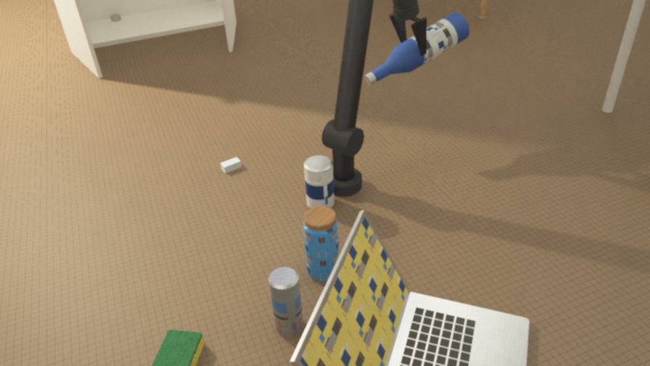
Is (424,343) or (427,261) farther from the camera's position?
(427,261)

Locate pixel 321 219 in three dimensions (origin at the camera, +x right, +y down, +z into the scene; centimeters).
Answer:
(-0.8, 7.0, 104.2)

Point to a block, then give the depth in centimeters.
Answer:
(231,165), 144.2 centimeters

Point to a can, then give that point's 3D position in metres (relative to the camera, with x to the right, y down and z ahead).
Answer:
[319, 181], at (-0.012, -0.002, 1.243)

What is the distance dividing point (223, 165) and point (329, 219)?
502mm

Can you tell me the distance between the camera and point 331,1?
8.331 feet

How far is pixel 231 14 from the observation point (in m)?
2.190

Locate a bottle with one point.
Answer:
(410,51)

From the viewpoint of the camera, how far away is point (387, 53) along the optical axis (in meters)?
2.034

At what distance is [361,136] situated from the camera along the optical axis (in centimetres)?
128.2

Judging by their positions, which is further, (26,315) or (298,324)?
(26,315)

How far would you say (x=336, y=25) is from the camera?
7.502 ft

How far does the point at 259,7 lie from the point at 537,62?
126.8 centimetres

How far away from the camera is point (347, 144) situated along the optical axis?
124.5cm

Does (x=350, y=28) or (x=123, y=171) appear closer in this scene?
(x=350, y=28)

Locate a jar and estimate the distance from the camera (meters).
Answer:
(321, 242), 1.047 meters

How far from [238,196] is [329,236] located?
0.395 metres

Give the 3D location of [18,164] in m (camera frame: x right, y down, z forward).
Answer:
(-0.856, -0.052, 1.525)

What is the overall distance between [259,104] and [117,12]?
110.9cm

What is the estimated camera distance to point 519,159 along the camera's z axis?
144.0 cm

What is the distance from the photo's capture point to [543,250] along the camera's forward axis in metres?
1.164
